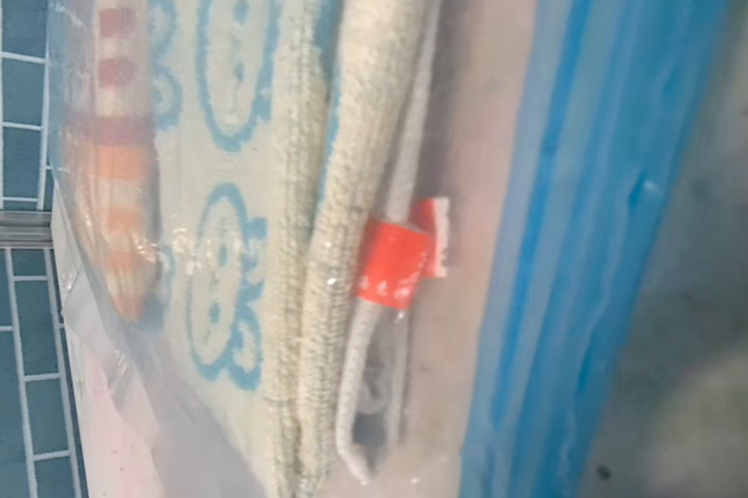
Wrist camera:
The estimated width of the small red tag seen at column 397, row 250 is 1.4 cm.
